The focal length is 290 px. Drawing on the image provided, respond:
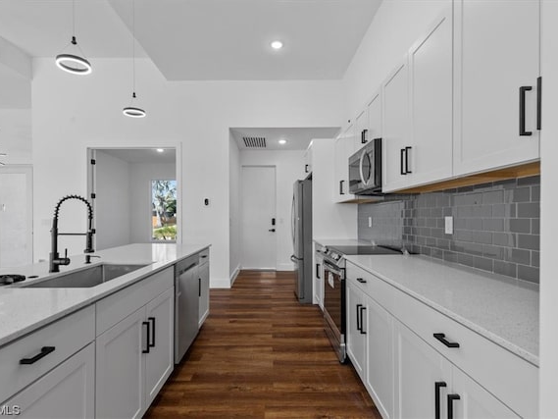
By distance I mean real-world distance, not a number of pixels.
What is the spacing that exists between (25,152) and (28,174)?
430mm

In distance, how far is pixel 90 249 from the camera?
190 cm

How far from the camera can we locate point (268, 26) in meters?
3.42

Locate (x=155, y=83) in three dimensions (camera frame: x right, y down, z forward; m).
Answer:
(-1.99, -2.02, 4.63)

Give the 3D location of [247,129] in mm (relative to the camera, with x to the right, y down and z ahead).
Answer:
(-524, -1327, 4804)

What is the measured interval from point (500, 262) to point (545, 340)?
1.11 m

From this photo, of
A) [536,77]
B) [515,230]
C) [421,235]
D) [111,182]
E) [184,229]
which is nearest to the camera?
[536,77]

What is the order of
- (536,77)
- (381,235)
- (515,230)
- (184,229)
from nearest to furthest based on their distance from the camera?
1. (536,77)
2. (515,230)
3. (381,235)
4. (184,229)

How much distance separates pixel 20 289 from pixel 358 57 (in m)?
4.15

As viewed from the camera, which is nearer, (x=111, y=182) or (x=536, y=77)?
(x=536, y=77)

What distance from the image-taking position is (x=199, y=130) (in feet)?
15.4

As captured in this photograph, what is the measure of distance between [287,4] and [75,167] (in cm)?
397

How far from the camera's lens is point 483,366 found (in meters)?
0.84

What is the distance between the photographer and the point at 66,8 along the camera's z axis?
332cm

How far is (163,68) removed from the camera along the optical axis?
4260 millimetres

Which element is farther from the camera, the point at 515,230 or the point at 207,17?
the point at 207,17

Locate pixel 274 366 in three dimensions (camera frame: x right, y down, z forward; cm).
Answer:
(-4, 125, 233)

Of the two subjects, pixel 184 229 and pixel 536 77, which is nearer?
pixel 536 77

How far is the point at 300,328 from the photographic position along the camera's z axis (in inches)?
123

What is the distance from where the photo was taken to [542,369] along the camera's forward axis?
1.89 ft

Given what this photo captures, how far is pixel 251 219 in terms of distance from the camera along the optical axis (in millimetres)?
6373

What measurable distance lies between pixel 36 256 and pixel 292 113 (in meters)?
4.71

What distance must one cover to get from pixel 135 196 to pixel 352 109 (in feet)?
21.2
